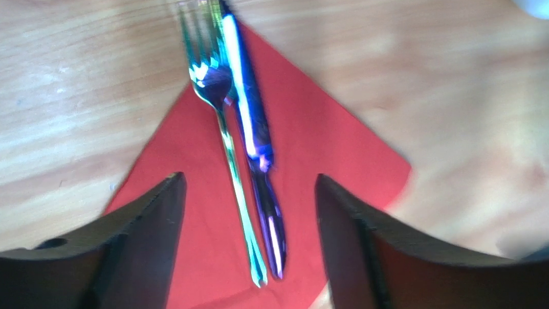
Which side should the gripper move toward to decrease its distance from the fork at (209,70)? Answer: left
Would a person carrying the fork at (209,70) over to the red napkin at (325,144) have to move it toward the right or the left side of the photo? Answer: right
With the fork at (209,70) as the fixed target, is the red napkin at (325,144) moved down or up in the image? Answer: up
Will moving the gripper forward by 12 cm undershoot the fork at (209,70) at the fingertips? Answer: no
